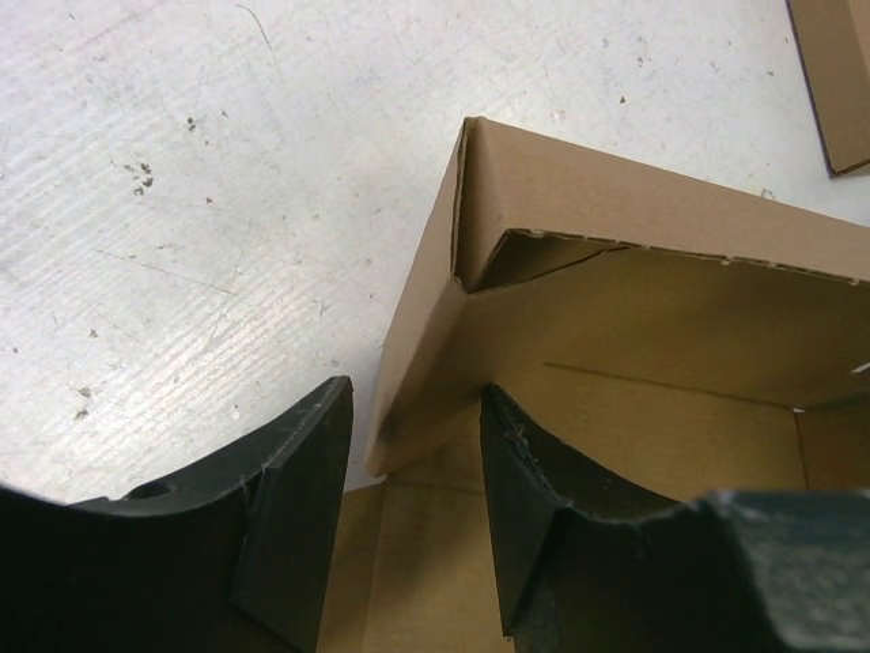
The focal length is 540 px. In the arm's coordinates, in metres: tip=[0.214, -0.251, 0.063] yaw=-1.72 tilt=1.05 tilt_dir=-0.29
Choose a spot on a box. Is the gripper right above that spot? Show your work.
Box: at (832, 27)
Where the gripper would land: (414, 394)
Gap right in the picture ≈ 0.200 m
Gap up in the picture ≈ 0.173 m
Picture right, in the arm's axes = (cos(yaw), sin(yaw)) = (cos(-1.72), sin(-1.72)) = (-0.149, -0.989)
Picture up, in the arm's axes = (-sin(yaw), cos(yaw)) = (0.989, -0.149)
Move = gap right × picture right + gap up × picture up = 0.200 × (-0.149, -0.989) + 0.173 × (0.989, -0.149) = (0.141, -0.224) m
Target = tip + move = (0.214, -0.251) + (0.141, -0.224) = (0.355, -0.475) m
Length of the move = √(0.141² + (-0.224)²) = 0.265 m
Lined up (within 0.02 m)? 0.265 ≥ 0.02, so no
